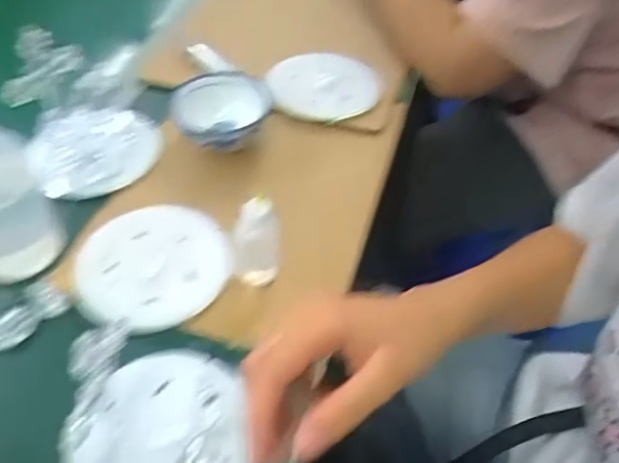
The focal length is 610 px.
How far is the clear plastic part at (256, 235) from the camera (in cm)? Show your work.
Endpoints: (257, 196), (257, 286)
Physical size: about 7.5 cm
Apparent size = 286 - 196 = 90 px
Distance = focal length * physical size / apparent size = 610 * 7.5 / 90 = 50.8 cm
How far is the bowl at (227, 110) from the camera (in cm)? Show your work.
Endpoints: (168, 108), (272, 108)
Physical size: about 10.8 cm
Apparent size = 272 - 168 = 104 px
Distance = focal length * physical size / apparent size = 610 * 10.8 / 104 = 63.3 cm
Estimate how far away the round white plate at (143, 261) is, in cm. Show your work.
Endpoints: (74, 269), (232, 269)
Physical size: about 13.9 cm
Apparent size = 232 - 74 = 158 px
Distance = focal length * physical size / apparent size = 610 * 13.9 / 158 = 53.7 cm
